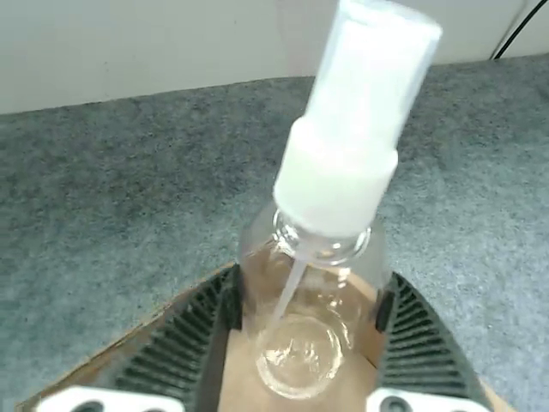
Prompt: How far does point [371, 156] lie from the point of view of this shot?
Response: From the viewpoint of this photo, point [371, 156] is 8.1 centimetres away.

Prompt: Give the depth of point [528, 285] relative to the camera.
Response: Looking through the camera, point [528, 285] is about 20.0 centimetres away.

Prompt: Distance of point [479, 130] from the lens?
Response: The z-distance from the camera to point [479, 130] is 26.7 centimetres.

